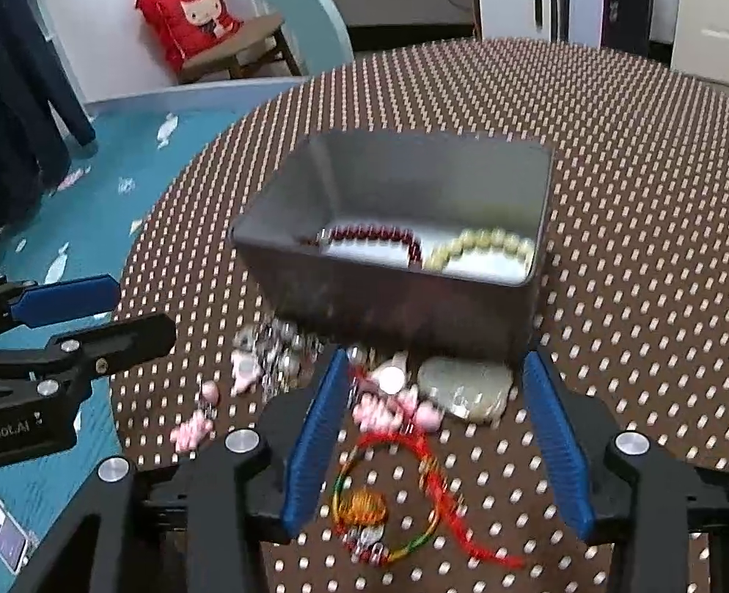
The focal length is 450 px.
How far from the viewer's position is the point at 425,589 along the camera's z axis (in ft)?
0.512

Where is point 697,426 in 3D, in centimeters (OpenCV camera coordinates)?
(14.9, 6.6, 16.2)

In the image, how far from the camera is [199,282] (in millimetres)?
296

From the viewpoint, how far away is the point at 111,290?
19.9 cm

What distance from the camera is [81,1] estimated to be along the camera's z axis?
1.162 m

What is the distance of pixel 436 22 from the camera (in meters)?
2.024

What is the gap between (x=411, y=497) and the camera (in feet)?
0.600

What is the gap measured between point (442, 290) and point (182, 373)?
166 millimetres

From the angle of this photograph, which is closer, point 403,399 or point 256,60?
point 403,399

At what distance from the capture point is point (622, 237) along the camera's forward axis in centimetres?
23.9

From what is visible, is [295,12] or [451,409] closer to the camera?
[451,409]

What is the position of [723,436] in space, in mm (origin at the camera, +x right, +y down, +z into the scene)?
(160, 72, 154)

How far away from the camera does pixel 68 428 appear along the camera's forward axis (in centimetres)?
11.6

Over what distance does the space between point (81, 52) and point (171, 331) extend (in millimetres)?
1729

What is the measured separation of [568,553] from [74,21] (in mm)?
1889

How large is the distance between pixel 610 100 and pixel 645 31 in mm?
1462

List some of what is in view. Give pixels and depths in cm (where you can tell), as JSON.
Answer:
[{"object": "dark red bead bracelet", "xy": [374, 235]}, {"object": "brown dotted table", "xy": [693, 243], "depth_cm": 22.1}, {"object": "grey metal tin", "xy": [392, 302], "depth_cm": 19.6}, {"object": "jade pendant", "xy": [466, 386], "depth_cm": 20.0}, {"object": "pale green bead bracelet", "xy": [488, 244]}, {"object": "colourful ring", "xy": [392, 500]}]

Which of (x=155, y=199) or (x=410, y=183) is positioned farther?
(x=155, y=199)
